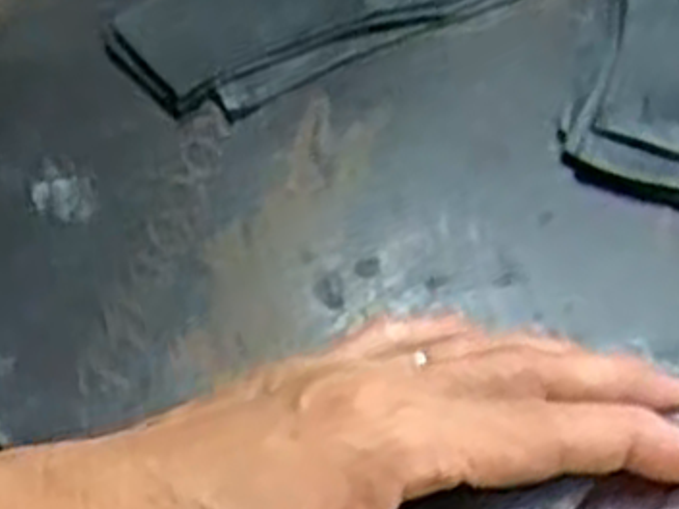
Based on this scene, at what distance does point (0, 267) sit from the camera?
43.4cm

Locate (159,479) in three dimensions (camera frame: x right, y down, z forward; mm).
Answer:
(-39, 49, 340)

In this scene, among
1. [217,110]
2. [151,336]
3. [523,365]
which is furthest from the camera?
[217,110]

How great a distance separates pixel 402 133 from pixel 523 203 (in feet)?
0.144

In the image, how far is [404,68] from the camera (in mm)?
479

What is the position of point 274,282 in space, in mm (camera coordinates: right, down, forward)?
(-18, 8, 429)

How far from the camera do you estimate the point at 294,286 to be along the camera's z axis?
427 mm

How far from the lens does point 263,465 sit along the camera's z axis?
33.7cm

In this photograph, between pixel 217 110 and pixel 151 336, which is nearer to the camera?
pixel 151 336

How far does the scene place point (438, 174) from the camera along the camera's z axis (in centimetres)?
44.9

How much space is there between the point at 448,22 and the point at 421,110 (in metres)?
0.041

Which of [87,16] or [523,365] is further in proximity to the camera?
[87,16]

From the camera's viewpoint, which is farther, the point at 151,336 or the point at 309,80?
the point at 309,80

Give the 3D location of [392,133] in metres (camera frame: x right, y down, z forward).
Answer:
(0.016, -0.036, 0.462)

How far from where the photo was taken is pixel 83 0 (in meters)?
0.483

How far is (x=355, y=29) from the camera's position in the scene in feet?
1.583

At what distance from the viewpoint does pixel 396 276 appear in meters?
0.430

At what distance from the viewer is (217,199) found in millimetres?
448

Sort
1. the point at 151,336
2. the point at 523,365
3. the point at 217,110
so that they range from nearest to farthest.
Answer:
the point at 523,365 → the point at 151,336 → the point at 217,110

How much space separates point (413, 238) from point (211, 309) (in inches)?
2.40

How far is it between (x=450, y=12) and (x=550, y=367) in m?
0.161

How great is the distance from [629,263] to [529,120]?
5.5 cm

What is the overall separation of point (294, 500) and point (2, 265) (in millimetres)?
139
